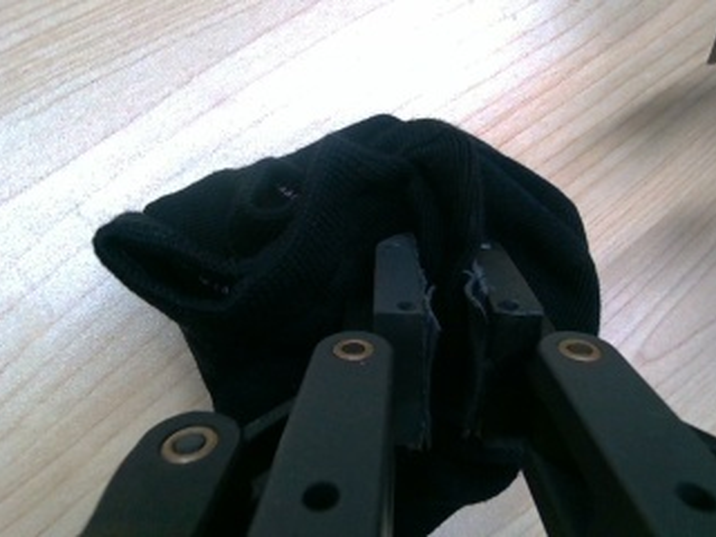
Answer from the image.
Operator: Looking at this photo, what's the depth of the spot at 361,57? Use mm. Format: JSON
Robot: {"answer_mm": 119}
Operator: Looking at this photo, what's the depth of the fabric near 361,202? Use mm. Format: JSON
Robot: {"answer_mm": 84}
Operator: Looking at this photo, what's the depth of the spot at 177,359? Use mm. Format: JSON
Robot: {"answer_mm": 108}
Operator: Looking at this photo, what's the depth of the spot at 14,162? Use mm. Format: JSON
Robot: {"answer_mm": 103}
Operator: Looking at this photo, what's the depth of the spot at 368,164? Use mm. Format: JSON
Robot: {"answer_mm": 83}
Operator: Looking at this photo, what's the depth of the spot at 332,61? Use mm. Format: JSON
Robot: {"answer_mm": 118}
